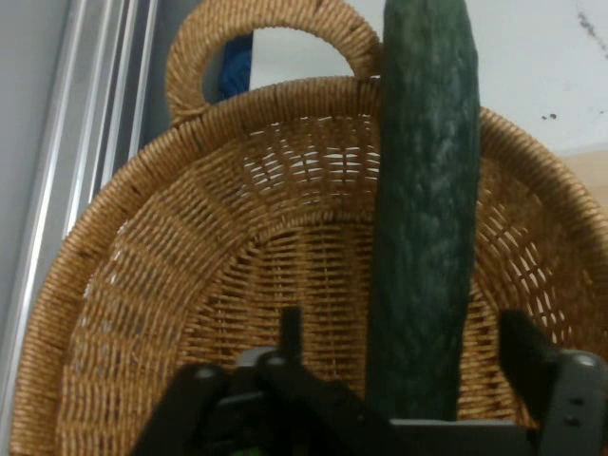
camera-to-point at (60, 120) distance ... 20 inches
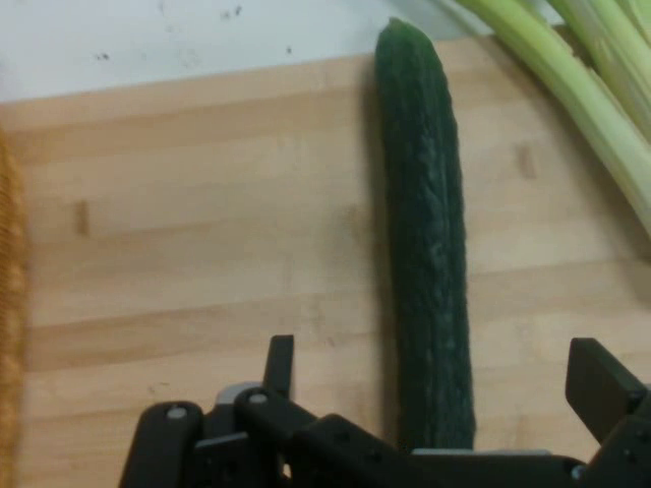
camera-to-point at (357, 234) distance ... 13 inches
